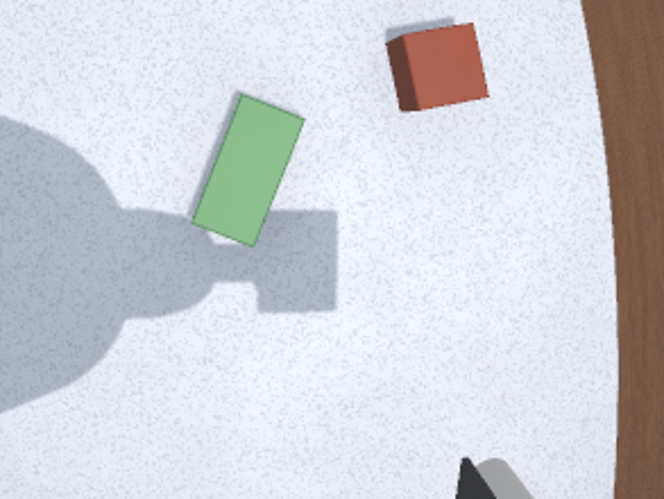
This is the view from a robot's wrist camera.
How far does the spot at pixel 486,53 lie from the point of view of this shot in centimetres? Just the number.
Answer: 38.4
In this picture, how far from the camera is the block at 248,171 in centimetres? Just the number.
Answer: 35.3
Please tell me the depth of the cube at 436,66 as seen from the camera. [centimetres] Just the number.
Answer: 34.1
Estimate the camera's range to the spot at pixel 361,307. [centimetres] Just the number.
Answer: 39.8
I need the actual distance from the cube at 436,66 to the block at 248,171, not the on-screen one. [centimetres] Just the number.
Answer: 11.1
